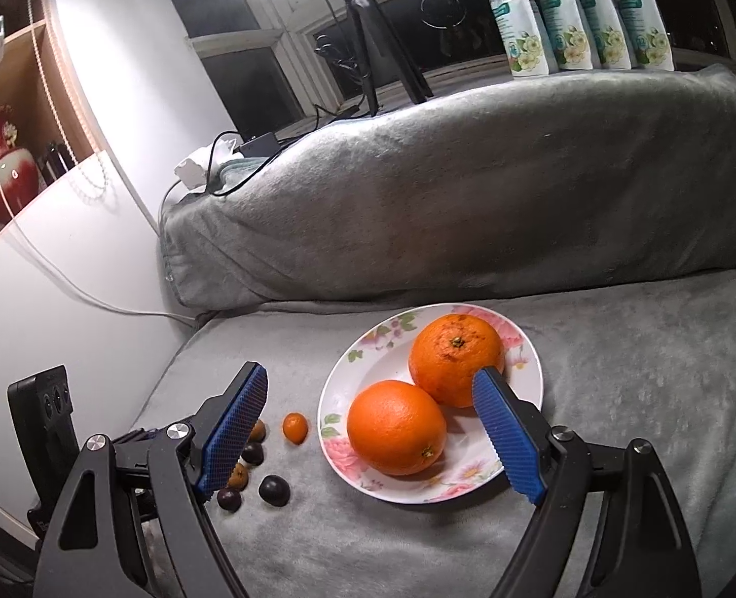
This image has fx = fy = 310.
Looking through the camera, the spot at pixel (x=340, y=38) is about 30.1 inches away.
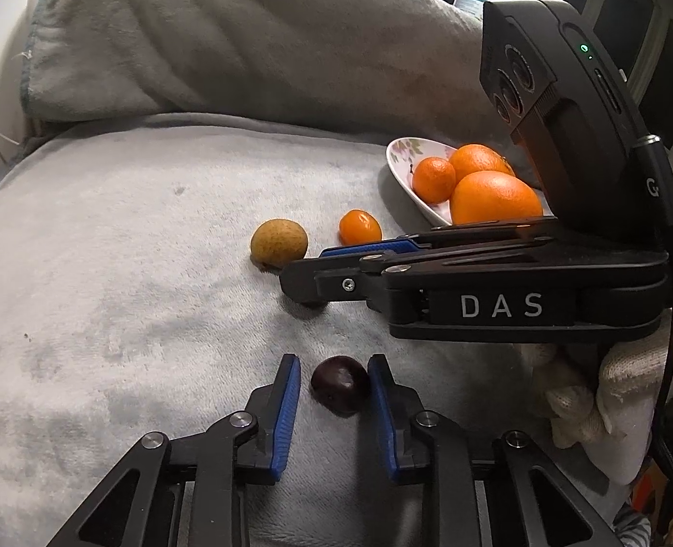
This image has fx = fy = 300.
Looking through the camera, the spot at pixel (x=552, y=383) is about 3.7 inches away.
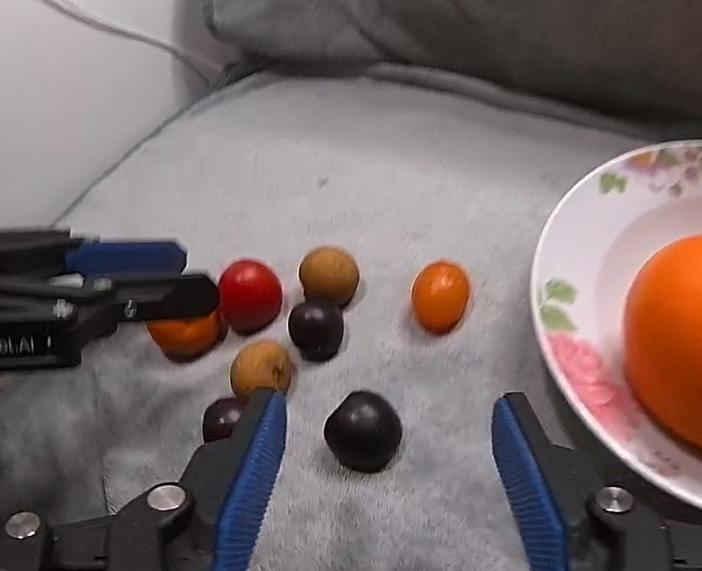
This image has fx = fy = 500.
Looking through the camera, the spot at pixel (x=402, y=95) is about 13.7 inches away.
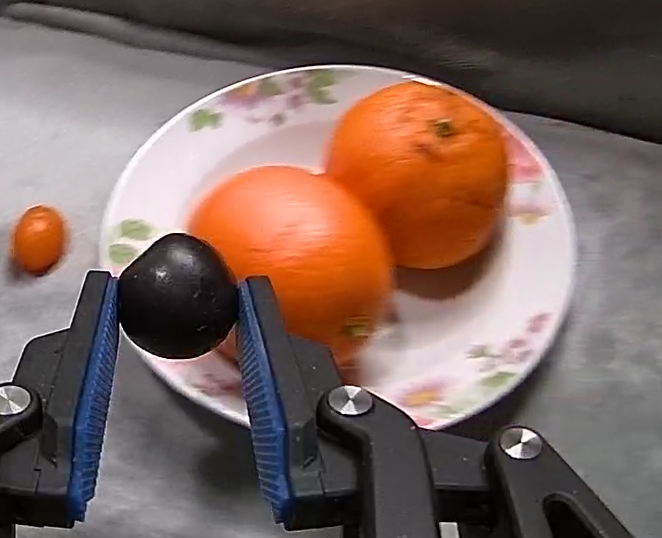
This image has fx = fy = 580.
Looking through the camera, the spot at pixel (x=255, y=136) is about 9.9 inches away.
